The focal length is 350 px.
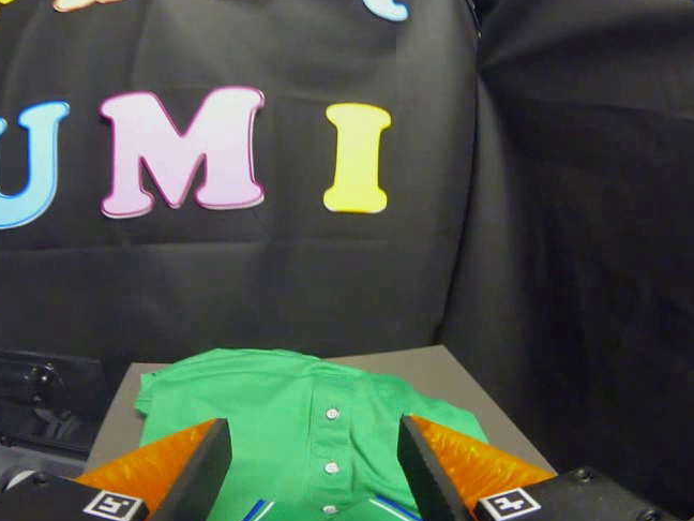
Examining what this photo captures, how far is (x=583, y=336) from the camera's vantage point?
637 mm

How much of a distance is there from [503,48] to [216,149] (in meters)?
0.795

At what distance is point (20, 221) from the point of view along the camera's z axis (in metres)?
0.520

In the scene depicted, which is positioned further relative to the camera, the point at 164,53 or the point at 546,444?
the point at 546,444

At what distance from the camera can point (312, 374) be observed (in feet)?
0.972

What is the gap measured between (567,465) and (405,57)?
126.4 cm

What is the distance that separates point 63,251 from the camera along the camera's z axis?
0.588 metres

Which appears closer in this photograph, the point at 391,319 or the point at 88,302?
the point at 88,302

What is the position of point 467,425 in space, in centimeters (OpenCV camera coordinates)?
(10.4, 15.6, 25.3)

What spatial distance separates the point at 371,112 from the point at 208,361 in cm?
73.9

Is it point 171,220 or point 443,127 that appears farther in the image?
point 443,127

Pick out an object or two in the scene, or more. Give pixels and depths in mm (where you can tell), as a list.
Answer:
- washer [0, 455]
- green shirt [311, 443]: 227 mm
- table [439, 374]: 358 mm

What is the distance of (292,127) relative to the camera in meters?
0.735

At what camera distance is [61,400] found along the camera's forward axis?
31.6cm

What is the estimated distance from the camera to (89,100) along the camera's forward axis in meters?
0.525

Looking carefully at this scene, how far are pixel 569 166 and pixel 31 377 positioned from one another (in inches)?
41.68

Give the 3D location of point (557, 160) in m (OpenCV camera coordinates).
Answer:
(0.483, -0.265, 0.667)

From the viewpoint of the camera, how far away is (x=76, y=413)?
32.5 cm
